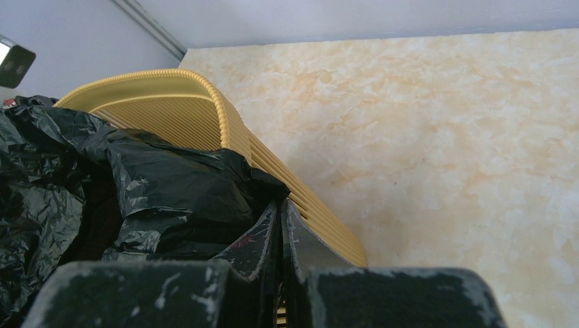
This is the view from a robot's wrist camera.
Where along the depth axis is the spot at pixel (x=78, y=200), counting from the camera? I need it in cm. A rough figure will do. About 23 cm.
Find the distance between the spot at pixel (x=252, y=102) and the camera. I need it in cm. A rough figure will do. About 59 cm.
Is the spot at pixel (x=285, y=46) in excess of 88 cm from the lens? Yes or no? No.
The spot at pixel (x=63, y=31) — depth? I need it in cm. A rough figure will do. About 63 cm.
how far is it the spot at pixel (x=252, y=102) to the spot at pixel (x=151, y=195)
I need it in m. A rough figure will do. About 0.48 m.
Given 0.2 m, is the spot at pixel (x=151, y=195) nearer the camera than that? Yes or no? Yes.
